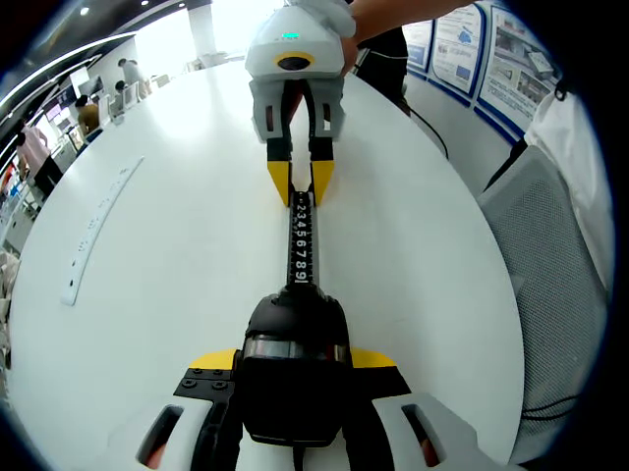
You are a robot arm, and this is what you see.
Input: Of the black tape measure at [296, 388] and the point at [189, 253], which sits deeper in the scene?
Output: the point at [189, 253]
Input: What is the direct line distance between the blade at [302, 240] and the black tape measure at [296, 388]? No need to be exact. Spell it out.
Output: thirteen centimetres
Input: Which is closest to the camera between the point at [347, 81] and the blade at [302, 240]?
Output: the blade at [302, 240]
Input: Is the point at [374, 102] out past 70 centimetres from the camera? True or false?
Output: false
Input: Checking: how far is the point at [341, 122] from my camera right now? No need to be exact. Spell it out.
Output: sixteen centimetres
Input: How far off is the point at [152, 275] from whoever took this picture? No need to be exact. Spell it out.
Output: seventeen centimetres
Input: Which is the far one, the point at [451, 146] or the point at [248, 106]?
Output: the point at [451, 146]
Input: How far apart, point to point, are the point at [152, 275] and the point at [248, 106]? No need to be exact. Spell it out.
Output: forty-one centimetres
